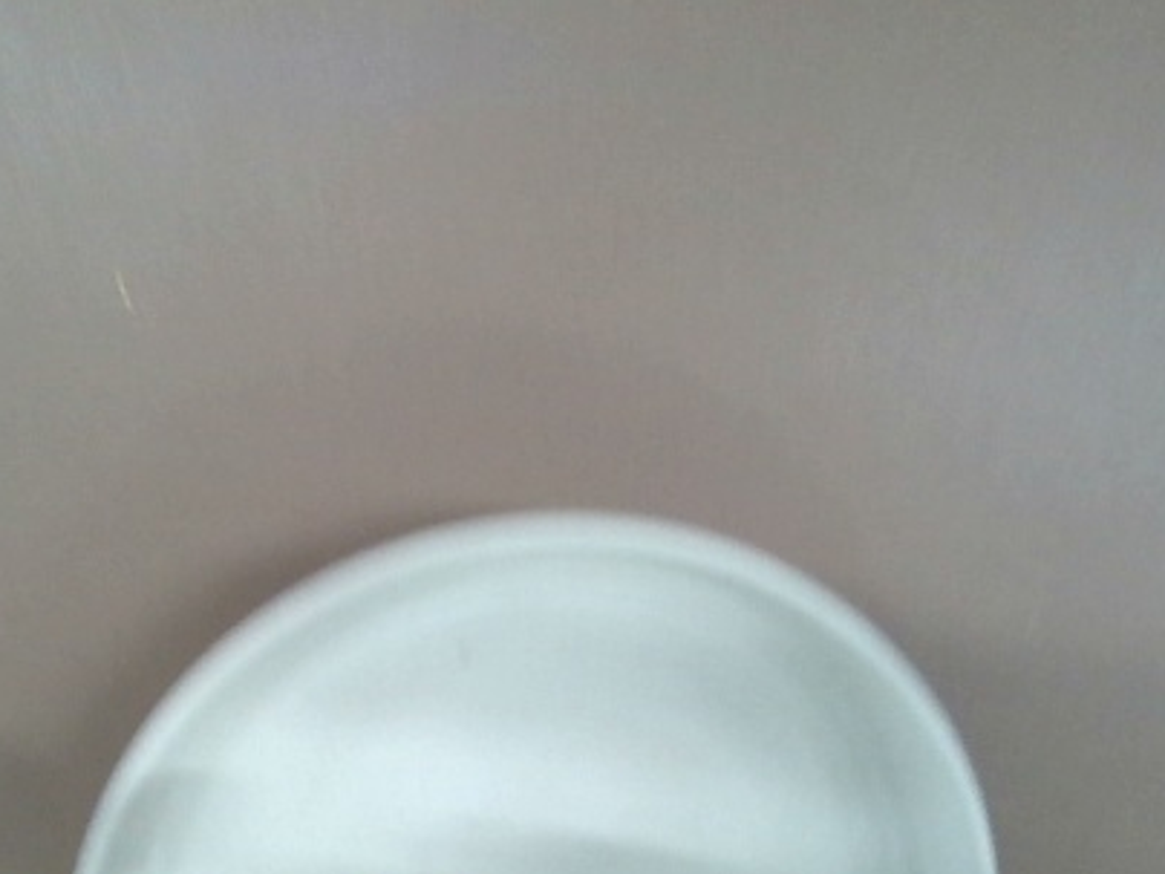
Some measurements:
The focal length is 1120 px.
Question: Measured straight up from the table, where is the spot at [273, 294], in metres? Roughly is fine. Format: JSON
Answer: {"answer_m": 0.00}

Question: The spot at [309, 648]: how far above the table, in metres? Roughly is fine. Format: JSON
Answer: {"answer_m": 0.02}

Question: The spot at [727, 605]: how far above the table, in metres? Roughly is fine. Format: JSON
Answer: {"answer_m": 0.02}

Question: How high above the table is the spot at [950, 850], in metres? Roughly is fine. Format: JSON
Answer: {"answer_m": 0.02}

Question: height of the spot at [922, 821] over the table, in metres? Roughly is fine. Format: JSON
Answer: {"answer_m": 0.02}

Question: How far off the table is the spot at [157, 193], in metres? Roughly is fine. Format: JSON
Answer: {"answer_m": 0.00}

